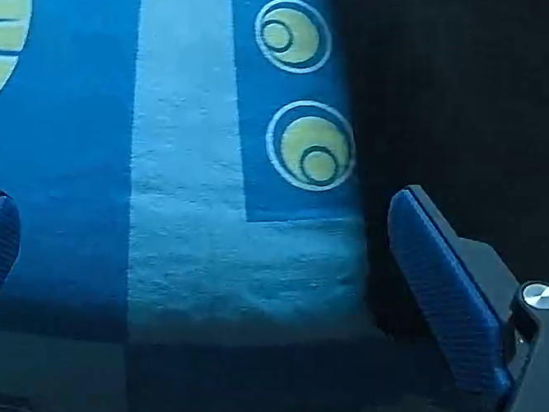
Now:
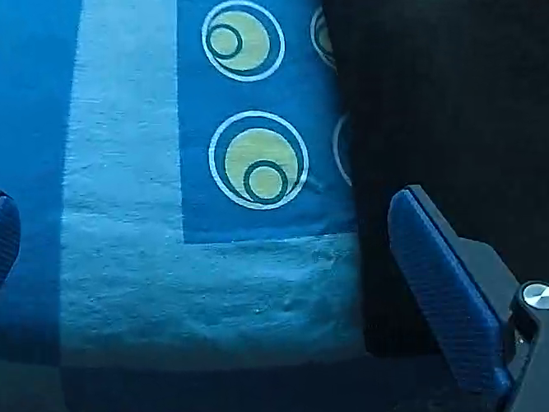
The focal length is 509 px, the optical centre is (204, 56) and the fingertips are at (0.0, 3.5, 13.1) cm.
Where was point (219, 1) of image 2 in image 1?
out of view
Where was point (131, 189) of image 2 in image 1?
[195, 172]
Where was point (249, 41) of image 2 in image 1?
[300, 36]
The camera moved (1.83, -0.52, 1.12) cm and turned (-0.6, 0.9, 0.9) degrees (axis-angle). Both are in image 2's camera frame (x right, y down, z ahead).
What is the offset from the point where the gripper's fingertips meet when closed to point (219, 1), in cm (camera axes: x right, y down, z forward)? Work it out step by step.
In image 1: out of view, so can't triangulate
Depth ≈ 20.4 cm
Right of the camera = (x - centre x) * depth / focal length = (219 - 204) * 20.4 / 509 = 0.6 cm
Down from the camera = (y - centre y) * depth / focal length = (1 - 56) * 20.4 / 509 = -2.2 cm
Offset = (right, down, depth) - fingertips = (0.6, -2.2, 20.4) - (0.0, 3.5, 13.1) = (0.6, -5.7, 7.3) cm
Is that point where the fingertips would close? no
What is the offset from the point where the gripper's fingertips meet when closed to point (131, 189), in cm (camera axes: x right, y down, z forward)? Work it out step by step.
In image 1: (195, 172)
Lens distortion: small
Without the rotation = (195, 172) rotated by (0.6, -0.9, -0.9) degrees = (189, 167)
Shift in x = 189 - 131 = 58 px
Pixels from centre = 189 - 204 = -15 px
Depth = (focal length * move right - pixels from centre * move ahead) / shift = (509 * 1.83 - (-15) * 1.12) / 58 = (931.47 - (-16.8)) / 58 = 948.27 / 58 = 16.3 cm
Right of the camera ≈ -2.4 cm
Down from the camera ≈ 4.4 cm
Offset = (right, down, depth) - fingertips = (-2.4, 4.4, 16.3) - (0.0, 3.5, 13.1) = (-2.4, 0.9, 3.2) cm
Is that point where the fingertips would close? no
